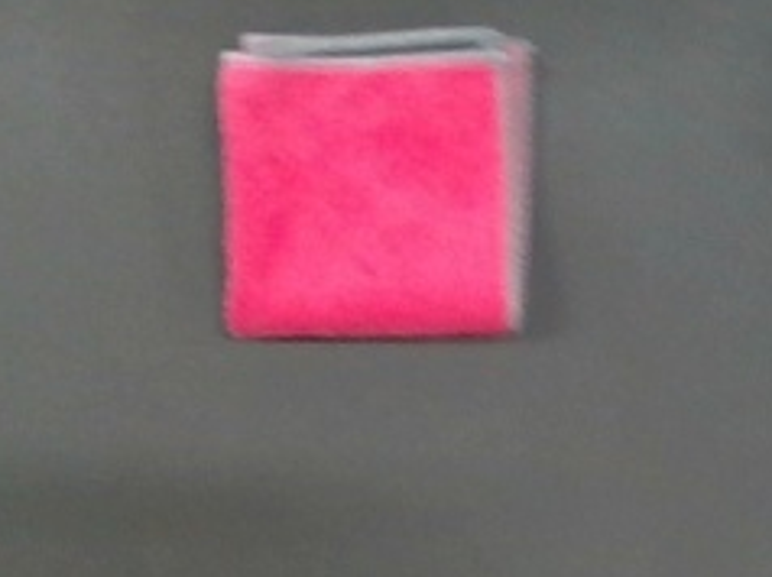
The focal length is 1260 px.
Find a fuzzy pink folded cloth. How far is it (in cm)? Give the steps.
Position in the image: (368, 192)
Opposite edges: (222, 184), (530, 184)
Size in the image = 530 − 222 = 308 px
True size ≈ 12.6 cm
Depth = focal length × true size ÷ size in the image = 1260 × 12.6 ÷ 308 = 51.5 cm
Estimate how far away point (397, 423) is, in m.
0.544
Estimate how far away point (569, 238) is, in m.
0.519
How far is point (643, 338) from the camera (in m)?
0.523
